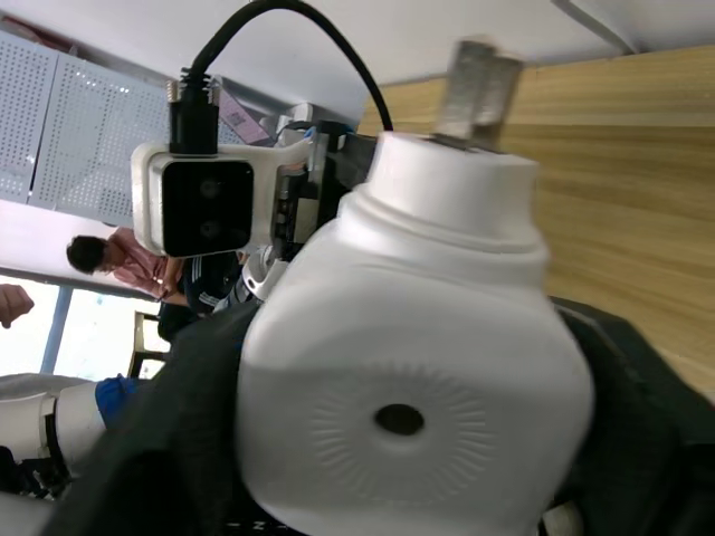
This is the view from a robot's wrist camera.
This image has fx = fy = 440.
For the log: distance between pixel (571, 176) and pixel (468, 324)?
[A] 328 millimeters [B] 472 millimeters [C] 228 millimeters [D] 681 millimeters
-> [A] 328 millimeters
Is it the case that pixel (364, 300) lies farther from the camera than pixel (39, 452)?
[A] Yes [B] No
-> [B] No
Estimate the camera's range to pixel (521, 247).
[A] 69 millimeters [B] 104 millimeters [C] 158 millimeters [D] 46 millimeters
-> [A] 69 millimeters
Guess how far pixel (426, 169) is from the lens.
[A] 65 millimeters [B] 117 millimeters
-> [A] 65 millimeters
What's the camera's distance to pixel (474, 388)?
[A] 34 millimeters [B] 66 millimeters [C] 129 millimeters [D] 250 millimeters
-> [B] 66 millimeters
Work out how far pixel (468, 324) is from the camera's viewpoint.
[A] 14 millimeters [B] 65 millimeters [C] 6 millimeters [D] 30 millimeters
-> [B] 65 millimeters
